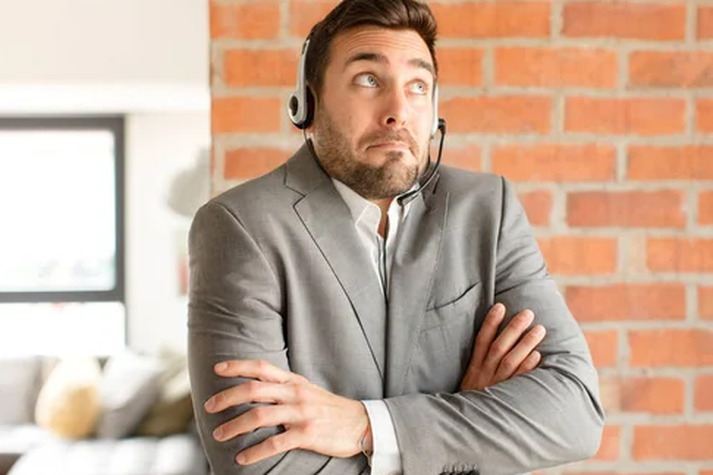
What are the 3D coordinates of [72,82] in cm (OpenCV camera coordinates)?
(-169, -92, 476)

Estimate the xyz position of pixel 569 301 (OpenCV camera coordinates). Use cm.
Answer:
(47, 14, 177)

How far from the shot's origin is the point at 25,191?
19.6 ft

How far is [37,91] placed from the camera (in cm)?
493

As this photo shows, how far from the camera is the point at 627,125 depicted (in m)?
1.76

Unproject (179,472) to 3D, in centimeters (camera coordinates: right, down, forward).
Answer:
(-91, 122, 417)

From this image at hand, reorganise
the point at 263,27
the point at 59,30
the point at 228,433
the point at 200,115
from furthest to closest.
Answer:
the point at 200,115, the point at 59,30, the point at 263,27, the point at 228,433

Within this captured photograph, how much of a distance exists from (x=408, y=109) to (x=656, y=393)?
93 cm

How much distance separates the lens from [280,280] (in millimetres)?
1271

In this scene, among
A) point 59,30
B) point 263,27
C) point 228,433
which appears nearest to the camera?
point 228,433

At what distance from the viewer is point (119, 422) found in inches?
185

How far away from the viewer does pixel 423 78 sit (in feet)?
4.50

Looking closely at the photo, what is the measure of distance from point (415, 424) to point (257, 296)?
304 millimetres

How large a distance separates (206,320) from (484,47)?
2.93 ft

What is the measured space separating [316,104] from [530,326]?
527 mm

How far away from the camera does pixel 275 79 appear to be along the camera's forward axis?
1698mm

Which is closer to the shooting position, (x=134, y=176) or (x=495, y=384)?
(x=495, y=384)

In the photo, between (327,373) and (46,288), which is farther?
(46,288)

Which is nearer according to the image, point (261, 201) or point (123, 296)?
point (261, 201)

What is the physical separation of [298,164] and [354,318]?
29 centimetres

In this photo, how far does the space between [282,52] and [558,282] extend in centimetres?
78

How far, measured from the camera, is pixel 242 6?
5.52 ft

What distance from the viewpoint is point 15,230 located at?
5.98 metres
